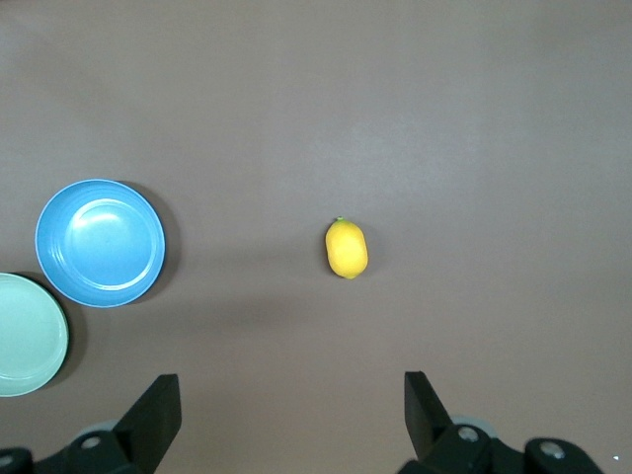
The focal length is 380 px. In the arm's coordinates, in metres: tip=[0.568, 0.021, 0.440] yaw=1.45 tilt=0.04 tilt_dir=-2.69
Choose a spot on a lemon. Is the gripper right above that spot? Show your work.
Lemon: at (348, 256)
Going straight down, the gripper lands at: (315, 253)
Error right in the image ≈ 0.048 m
Error up in the image ≈ 0.002 m
Image right, in the arm's axes = (cos(yaw), sin(yaw)) = (cos(1.45), sin(1.45)) = (0.121, 0.993)
Image up, in the arm's axes = (-sin(yaw), cos(yaw)) = (-0.993, 0.121)
Move = error right × image right + error up × image up = 0.048 × (0.121, 0.993) + 0.002 × (-0.993, 0.121) = (0.004, 0.048) m
Target = tip + move = (0.568, 0.021) + (0.004, 0.048) = (0.572, 0.069) m
Distance to move = √(0.004² + 0.048²) = 0.048 m
Lined up (within 0.02 m)? 0.048 ≥ 0.02, so no
